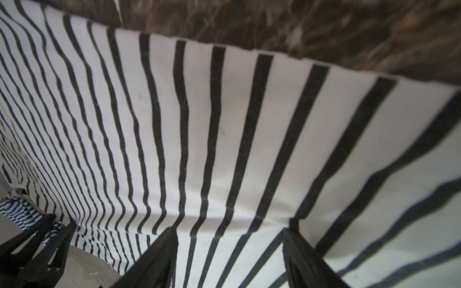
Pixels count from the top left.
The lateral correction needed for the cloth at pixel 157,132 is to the left.
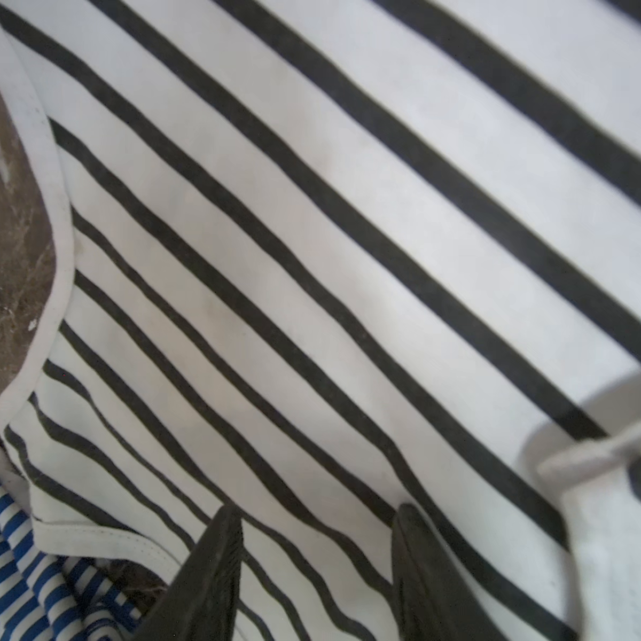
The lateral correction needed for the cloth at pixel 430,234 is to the right.
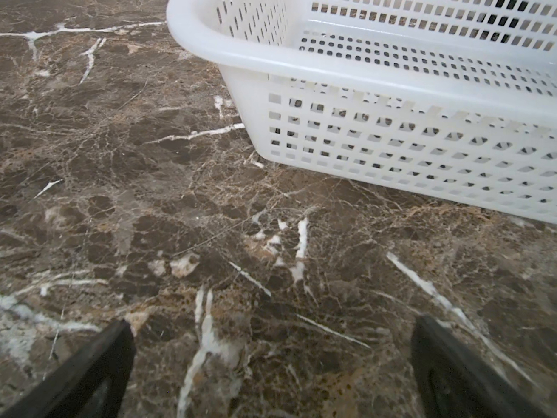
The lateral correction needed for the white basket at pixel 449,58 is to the right.
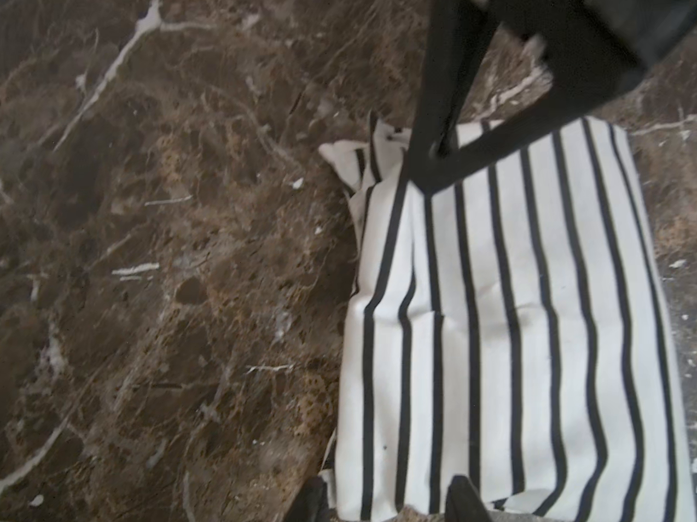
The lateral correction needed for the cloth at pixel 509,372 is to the right.
